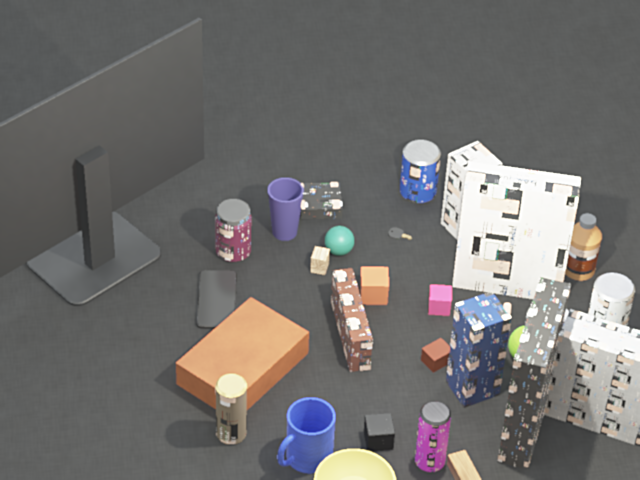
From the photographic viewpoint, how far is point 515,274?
337.3 cm

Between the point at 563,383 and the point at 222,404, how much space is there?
0.598 m

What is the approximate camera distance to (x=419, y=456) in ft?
10.128

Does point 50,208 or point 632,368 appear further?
point 50,208

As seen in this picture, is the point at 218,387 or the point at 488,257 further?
the point at 488,257

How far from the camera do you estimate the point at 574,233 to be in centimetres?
339.3

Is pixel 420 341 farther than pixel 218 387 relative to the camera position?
Yes

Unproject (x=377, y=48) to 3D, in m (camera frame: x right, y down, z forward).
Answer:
(0.127, -0.421, 3.940)

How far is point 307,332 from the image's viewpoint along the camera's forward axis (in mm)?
3250

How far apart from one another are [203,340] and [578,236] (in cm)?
74.1

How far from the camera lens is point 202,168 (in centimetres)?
364.3

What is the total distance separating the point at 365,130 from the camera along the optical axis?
12.280 feet

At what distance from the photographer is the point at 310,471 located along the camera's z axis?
121.73 inches

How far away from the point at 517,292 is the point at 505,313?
0.315 meters

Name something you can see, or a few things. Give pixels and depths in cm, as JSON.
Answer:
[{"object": "box", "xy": [514, 229], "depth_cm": 329.4}, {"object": "block", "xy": [379, 432], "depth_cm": 310.5}]

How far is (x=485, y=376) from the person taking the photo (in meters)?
3.175

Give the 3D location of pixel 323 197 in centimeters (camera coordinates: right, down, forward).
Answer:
(0.7, -8.4, 355.2)

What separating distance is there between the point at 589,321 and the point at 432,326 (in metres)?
0.370
